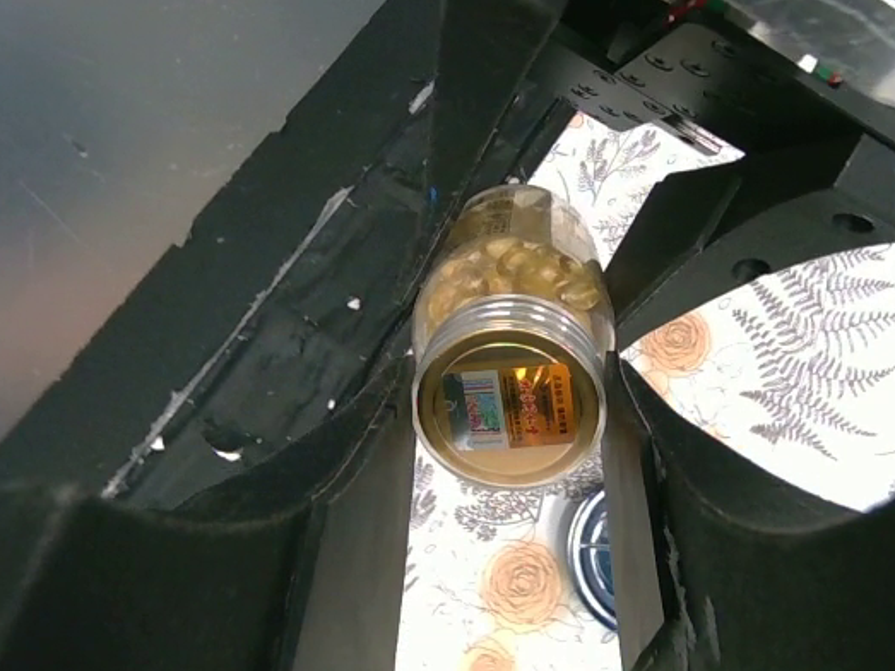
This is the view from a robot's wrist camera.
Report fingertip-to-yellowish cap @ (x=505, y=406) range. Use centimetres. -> 1.4
